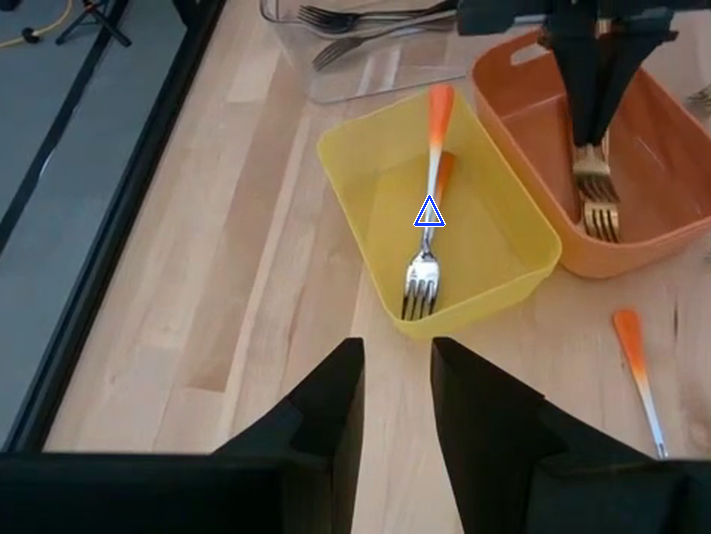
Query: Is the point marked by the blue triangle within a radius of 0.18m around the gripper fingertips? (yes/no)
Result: No
